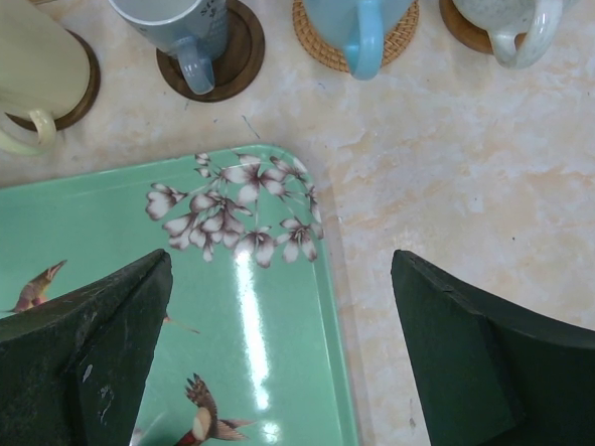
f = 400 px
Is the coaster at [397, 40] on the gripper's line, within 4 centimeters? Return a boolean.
False
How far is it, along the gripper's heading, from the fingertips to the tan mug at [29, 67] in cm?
16.0 centimeters
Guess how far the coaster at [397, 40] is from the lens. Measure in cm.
31.0 centimeters
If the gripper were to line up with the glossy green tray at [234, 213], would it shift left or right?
Left
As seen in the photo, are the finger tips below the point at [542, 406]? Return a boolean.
False
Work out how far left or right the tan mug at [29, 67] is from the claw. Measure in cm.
Left 17.3 centimeters
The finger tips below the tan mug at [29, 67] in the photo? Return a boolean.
True
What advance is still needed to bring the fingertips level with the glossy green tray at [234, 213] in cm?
11.5 centimeters
